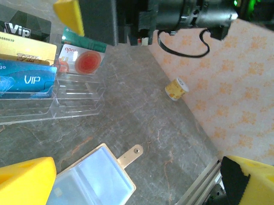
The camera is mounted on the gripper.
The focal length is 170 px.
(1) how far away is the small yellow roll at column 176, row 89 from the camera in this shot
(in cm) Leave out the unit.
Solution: 64.4
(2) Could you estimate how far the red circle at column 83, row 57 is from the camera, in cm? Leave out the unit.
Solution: 30.5
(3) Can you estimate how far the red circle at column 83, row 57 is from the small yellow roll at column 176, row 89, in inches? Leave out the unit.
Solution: 16.7
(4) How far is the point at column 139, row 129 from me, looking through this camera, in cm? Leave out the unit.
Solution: 42.3
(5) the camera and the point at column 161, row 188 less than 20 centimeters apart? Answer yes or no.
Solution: No.
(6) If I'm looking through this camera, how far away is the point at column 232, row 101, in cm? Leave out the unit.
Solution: 66.9
